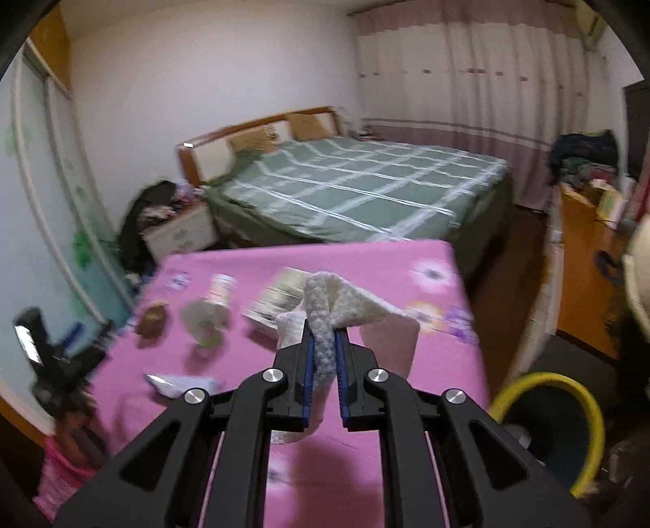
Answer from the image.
What's nearer the camera in this picture, the surface at [138, 206] or the surface at [523, 172]?
Answer: The surface at [138, 206], I think.
Is the surface at [240, 133] more in the foreground than the surface at [267, 216]? Reply YES or NO.
Answer: NO.
What distance separates the surface at [316, 65] from the camera?
Answer: I'd estimate 7.6 ft.
From the camera's point of view, which is nearer: the surface at [375, 399] or the surface at [126, 283]?
Answer: The surface at [375, 399] is nearer.
